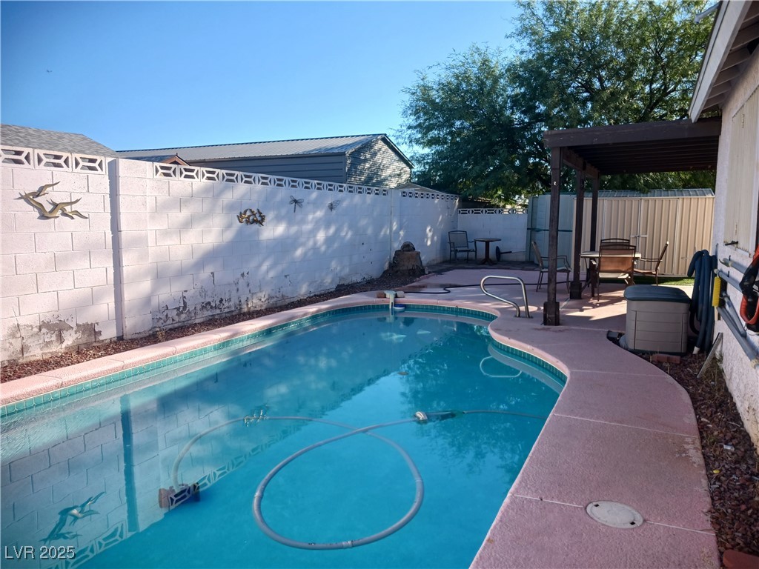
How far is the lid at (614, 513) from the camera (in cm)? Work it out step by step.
Opposite edges: (586, 506), (642, 523)
True span ≈ 27.8 cm
Apparent span = √((642 - 586)² + (523 - 506)²) = 59 px
Focal length ≈ 590 px
Distance = focal length × true span / apparent span = 590 × 27.8 / 59 = 278.0 cm
